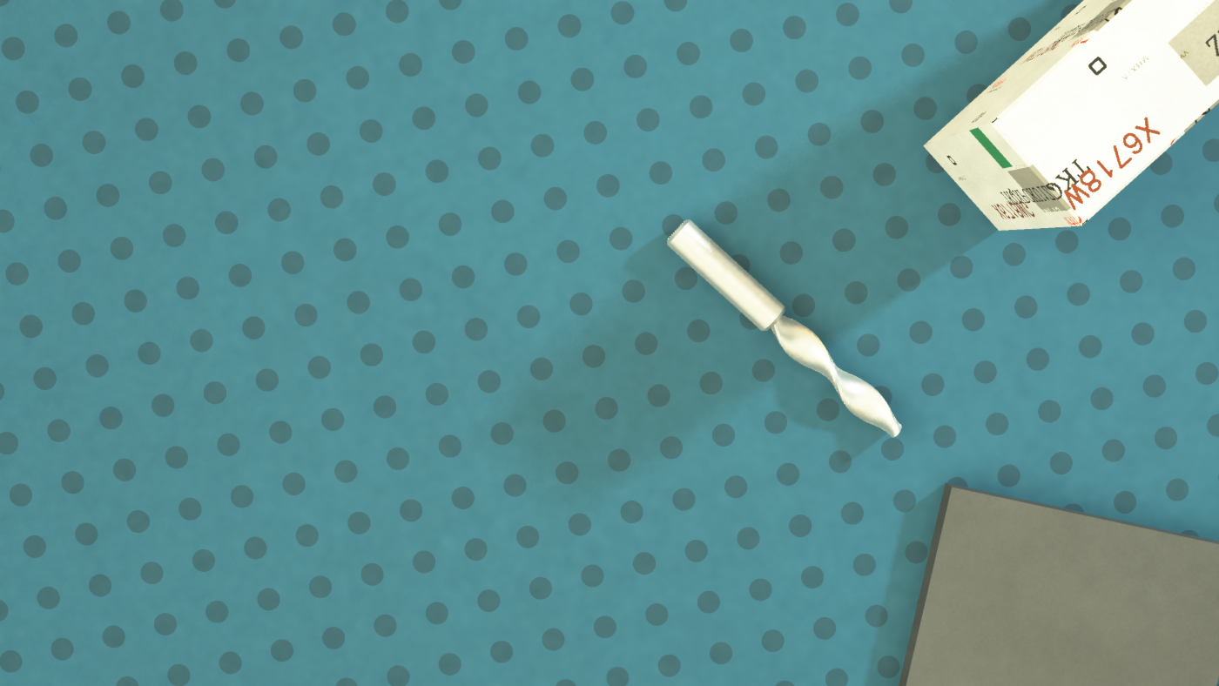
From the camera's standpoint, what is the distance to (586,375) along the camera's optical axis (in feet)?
1.291

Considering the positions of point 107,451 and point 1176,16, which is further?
point 107,451

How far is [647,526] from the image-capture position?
1.299 feet

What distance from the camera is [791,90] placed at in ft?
1.276

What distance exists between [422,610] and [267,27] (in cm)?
15.9

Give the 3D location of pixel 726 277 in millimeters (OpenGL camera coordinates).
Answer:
(30, 17, -383)

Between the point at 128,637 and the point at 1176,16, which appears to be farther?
the point at 128,637

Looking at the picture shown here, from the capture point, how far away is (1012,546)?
0.389 metres

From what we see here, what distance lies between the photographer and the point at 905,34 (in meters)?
0.388

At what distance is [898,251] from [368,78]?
0.146m

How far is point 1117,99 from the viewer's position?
12.60 inches

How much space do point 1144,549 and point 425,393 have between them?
0.632ft

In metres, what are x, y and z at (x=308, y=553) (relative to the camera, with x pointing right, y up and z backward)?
(-0.080, -0.056, -0.396)

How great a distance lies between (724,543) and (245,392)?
0.436 ft

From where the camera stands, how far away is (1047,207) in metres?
0.334

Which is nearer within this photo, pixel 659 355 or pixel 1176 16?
pixel 1176 16

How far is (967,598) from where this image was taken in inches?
15.34

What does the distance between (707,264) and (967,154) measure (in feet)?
0.231

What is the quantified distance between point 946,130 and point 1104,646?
0.141 metres

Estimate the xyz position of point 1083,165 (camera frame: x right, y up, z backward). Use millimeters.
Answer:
(102, 38, -321)

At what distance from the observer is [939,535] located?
389 millimetres
